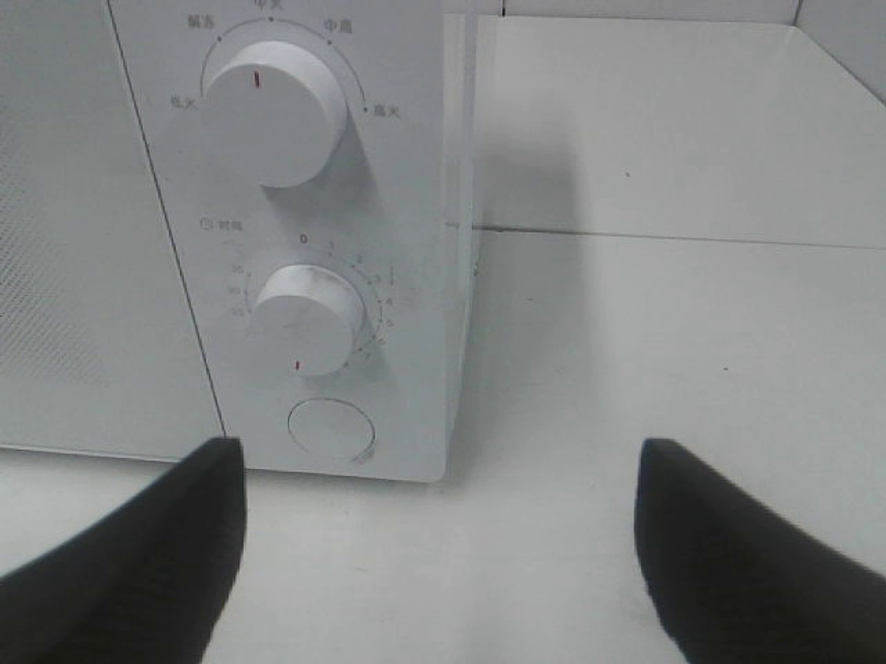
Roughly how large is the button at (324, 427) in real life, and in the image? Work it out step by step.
Actual span ≈ 3.5 cm
Opposite edges: (289, 423), (374, 433)
Span in pixels = sqrt((374 - 289)^2 + (433 - 423)^2) = 86 px
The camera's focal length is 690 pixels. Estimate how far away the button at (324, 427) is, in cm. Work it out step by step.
Distance = focal length * actual span / span in pixels = 690 * 3.5 / 86 = 28.1 cm
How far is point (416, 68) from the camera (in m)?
0.193
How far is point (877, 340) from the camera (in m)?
0.406
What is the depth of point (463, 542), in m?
0.289
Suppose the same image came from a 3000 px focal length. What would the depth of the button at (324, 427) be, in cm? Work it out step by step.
Distance = focal length * actual span / span in pixels = 3000 * 3.5 / 86 = 122.1 cm
